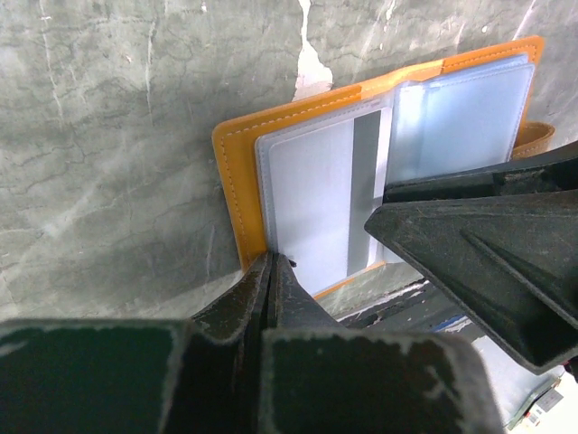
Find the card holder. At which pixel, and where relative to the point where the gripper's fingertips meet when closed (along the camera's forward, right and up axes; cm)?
(238, 173), offset (-2.4, -1.9, 3.5)

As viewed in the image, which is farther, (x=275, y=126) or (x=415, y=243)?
(x=415, y=243)

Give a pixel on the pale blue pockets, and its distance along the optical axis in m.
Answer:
(460, 117), 0.153 m

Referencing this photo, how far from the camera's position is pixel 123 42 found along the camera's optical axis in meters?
0.093

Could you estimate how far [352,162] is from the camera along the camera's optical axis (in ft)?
0.461

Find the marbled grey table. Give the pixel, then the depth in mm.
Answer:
(108,136), 102 mm

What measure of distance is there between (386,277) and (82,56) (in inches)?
7.18

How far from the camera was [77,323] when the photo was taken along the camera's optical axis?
3.5cm

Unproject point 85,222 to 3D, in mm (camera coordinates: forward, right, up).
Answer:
(111, -64, -1)

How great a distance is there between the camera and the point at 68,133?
9.7 cm

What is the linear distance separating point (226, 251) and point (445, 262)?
8.8 centimetres

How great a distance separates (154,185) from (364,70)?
8.8cm

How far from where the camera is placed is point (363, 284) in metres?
0.203

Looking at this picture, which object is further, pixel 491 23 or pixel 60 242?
pixel 491 23

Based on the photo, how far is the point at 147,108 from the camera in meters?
0.104

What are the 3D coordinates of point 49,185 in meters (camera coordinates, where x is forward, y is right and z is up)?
(0.101, -0.069, 0.010)

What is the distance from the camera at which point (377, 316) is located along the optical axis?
0.750ft

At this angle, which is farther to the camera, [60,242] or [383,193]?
[383,193]

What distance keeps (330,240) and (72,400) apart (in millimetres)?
133

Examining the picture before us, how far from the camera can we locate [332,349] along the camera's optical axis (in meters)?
0.032
